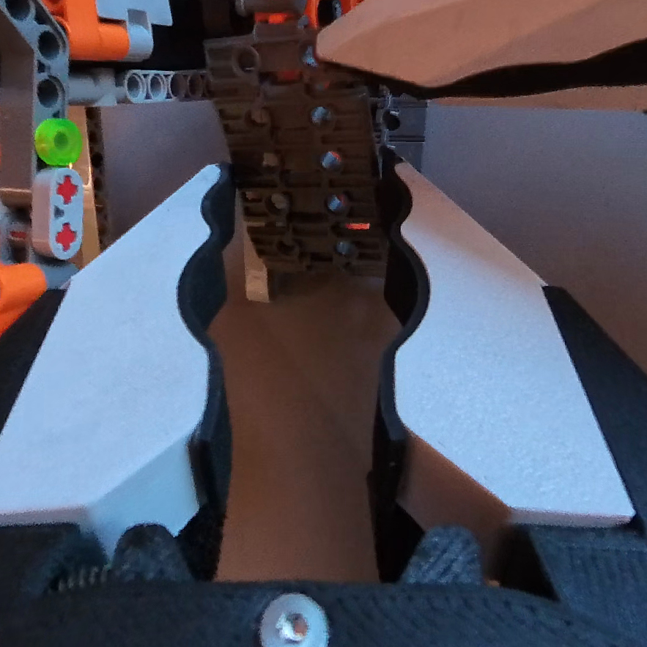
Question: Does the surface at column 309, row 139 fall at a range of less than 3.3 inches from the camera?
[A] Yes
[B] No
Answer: B

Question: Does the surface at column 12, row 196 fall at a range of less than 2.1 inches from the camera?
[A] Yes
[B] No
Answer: B

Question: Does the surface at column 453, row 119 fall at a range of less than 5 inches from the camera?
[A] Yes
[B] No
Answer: B

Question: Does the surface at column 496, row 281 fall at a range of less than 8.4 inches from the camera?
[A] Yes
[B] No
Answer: A

